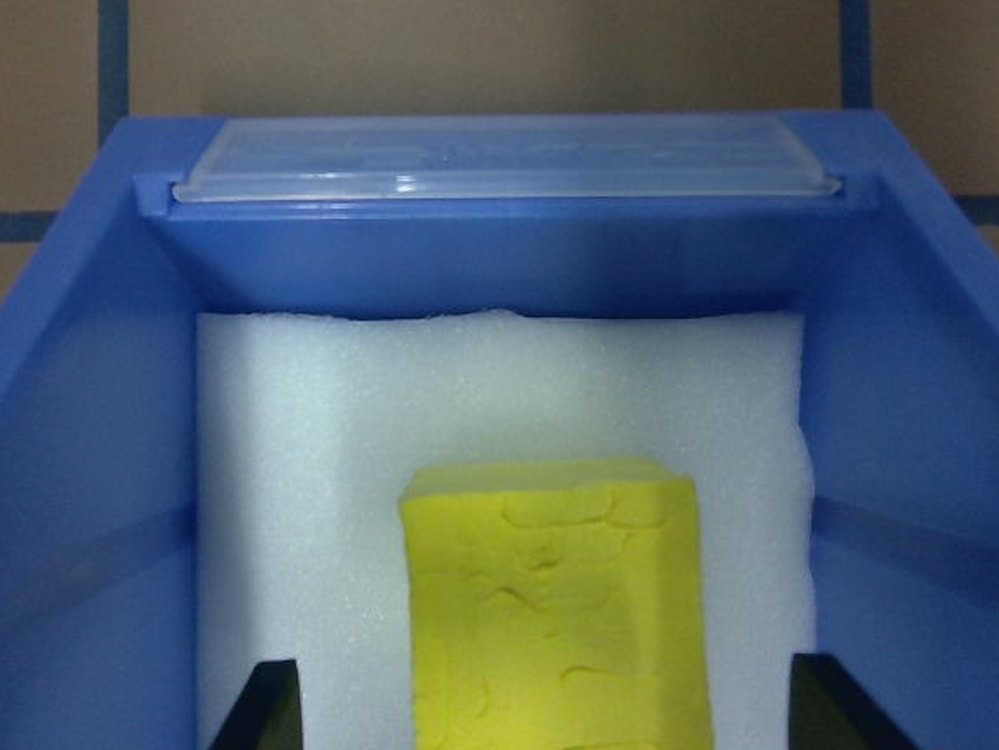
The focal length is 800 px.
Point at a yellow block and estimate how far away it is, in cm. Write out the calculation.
Pixel: (558, 630)
Opposite edges: (411, 627), (702, 607)
Span in pixels = sqrt((702 - 411)^2 + (627 - 607)^2) = 292 px
Real span: about 5.9 cm
Depth = focal length * real span / span in pixels = 800 * 5.9 / 292 = 16.2 cm
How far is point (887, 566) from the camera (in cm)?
18.5
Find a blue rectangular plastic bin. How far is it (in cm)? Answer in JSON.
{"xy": [61, 438], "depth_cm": 15.5}
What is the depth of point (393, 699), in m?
0.22
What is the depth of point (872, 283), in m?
0.19
